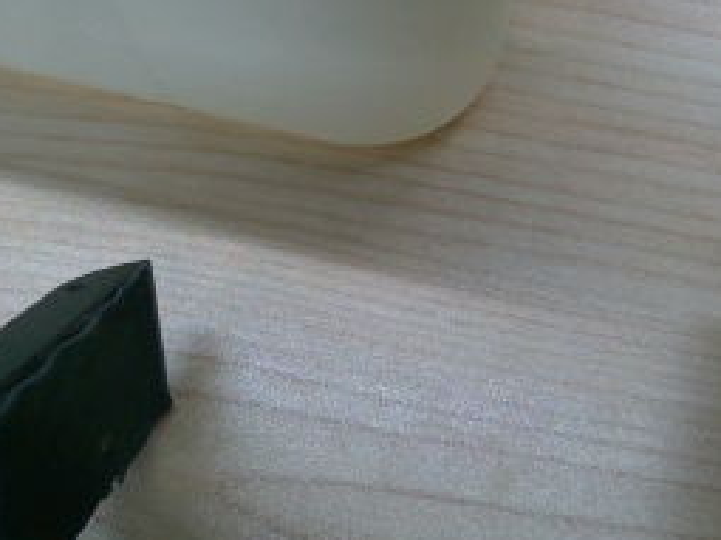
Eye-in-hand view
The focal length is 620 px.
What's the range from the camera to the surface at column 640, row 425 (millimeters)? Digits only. 92
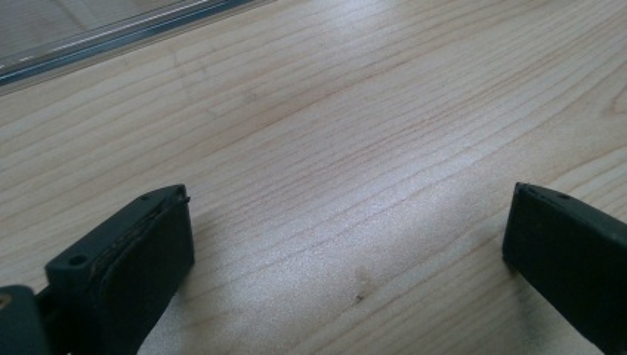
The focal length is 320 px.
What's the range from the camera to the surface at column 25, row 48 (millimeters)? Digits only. 134
